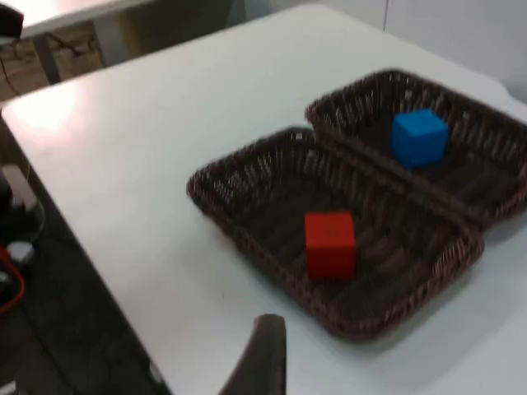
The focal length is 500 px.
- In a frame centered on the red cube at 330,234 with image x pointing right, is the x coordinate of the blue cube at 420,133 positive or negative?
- positive
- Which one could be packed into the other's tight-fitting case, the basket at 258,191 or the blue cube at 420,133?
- the blue cube
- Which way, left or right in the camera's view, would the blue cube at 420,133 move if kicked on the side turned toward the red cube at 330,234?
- right
